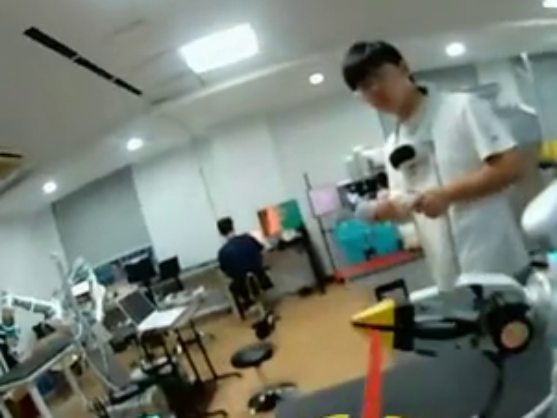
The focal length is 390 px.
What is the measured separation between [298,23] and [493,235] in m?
2.741

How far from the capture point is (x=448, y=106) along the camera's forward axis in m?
1.053

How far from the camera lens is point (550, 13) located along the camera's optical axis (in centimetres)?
360.5

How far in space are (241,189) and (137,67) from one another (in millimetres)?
2835

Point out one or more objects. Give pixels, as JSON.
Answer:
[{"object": "thin red tape strand", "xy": [369, 385]}]

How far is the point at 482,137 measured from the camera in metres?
0.960

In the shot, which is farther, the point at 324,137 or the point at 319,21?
the point at 324,137

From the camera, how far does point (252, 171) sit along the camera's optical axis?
218.30 inches

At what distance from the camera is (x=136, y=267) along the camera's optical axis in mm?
5679

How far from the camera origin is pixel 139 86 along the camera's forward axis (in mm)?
3337

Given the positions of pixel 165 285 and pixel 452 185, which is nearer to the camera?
pixel 452 185

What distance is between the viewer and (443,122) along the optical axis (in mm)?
1055

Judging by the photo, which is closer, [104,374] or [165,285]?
[104,374]

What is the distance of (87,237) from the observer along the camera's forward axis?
19.753 feet

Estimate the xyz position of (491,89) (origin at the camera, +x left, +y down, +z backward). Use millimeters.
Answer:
(-1413, -871, -2339)

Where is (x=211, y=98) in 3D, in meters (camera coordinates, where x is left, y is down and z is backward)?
(0.773, -1.210, -4.207)

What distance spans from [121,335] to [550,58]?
7.583m

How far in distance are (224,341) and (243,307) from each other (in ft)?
1.941
